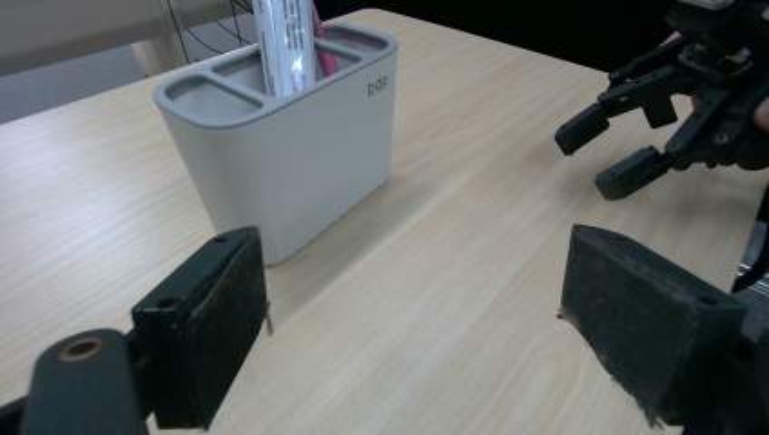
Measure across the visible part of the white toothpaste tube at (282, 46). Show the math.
Physical size ≈ 3.3 cm
Edge pixels: (259, 49), (312, 44)
Apparent size = √((312 - 259)² + (49 - 44)²) = 53 px
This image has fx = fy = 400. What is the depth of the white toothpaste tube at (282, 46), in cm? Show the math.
Depth = focal length · physical size / apparent size = 400 · 3.3 / 53 = 24.9 cm
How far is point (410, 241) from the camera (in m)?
0.286
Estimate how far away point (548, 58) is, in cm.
54.2
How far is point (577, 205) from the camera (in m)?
0.316
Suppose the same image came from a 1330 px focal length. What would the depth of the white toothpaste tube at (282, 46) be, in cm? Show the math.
Depth = focal length · physical size / apparent size = 1330 · 3.3 / 53 = 82.8 cm
